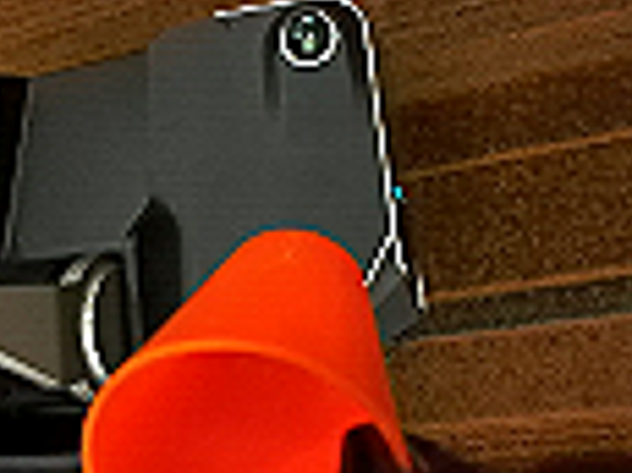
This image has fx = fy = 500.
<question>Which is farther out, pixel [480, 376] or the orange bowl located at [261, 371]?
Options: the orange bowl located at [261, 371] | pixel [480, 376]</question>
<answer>pixel [480, 376]</answer>
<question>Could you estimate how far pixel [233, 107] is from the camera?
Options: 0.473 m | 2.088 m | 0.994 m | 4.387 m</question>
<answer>0.473 m</answer>
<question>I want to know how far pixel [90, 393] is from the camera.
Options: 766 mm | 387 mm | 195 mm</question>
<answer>387 mm</answer>
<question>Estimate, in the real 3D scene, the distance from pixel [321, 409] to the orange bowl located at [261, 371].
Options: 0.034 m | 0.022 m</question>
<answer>0.022 m</answer>
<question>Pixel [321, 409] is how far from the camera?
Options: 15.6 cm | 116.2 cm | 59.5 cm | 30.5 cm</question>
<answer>15.6 cm</answer>
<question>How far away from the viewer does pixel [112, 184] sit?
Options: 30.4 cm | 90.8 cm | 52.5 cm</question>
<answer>52.5 cm</answer>
